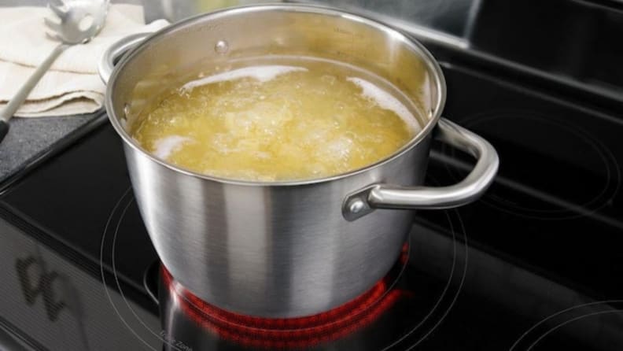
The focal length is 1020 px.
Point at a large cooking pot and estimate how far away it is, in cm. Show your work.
Pixel: (285, 216)
Endpoints: (109, 115), (477, 197)
Apparent size = √((477 - 109)² + (197 - 115)²) = 377 px
Actual size ≈ 26.4 cm
Depth = focal length × actual size / apparent size = 1020 × 26.4 / 377 = 71.4 cm
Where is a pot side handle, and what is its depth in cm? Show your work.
Pixel: (432, 193)
Endpoints: (345, 217), (496, 153)
Apparent size = √((496 - 345)² + (217 - 153)²) = 164 px
Actual size ≈ 10.8 cm
Depth = focal length × actual size / apparent size = 1020 × 10.8 / 164 = 67.2 cm
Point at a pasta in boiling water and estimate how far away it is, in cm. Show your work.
Pixel: (277, 123)
Endpoints: (130, 130), (414, 118)
Apparent size = √((414 - 130)² + (130 - 118)²) = 284 px
Actual size ≈ 23.3 cm
Depth = focal length × actual size / apparent size = 1020 × 23.3 / 284 = 83.7 cm
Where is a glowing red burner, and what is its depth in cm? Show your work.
Pixel: (287, 326)
Endpoints: (195, 321), (400, 295)
Apparent size = √((400 - 195)² + (321 - 295)²) = 207 px
Actual size ≈ 15.7 cm
Depth = focal length × actual size / apparent size = 1020 × 15.7 / 207 = 77.4 cm
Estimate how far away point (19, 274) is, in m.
0.809
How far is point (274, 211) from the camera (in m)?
0.661
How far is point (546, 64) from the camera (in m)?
0.997
